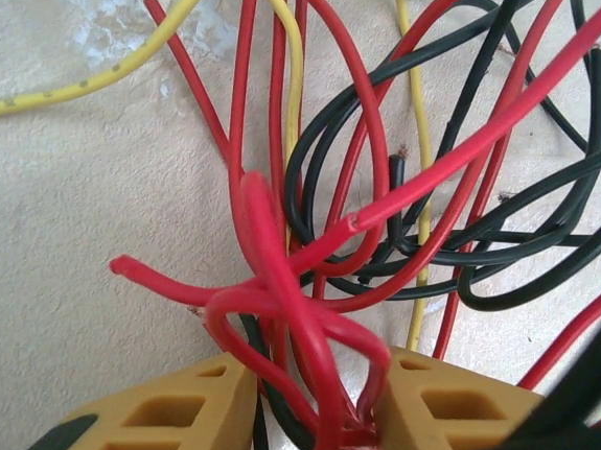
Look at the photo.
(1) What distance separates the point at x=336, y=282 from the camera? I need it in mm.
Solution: 111 millimeters.
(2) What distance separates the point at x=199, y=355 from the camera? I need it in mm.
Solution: 103 millimeters.
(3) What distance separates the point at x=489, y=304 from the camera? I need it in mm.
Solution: 110 millimeters.
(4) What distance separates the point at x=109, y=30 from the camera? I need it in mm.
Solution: 101 millimeters.
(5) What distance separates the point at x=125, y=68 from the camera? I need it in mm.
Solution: 97 millimeters.
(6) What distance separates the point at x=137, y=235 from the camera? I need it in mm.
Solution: 100 millimeters.
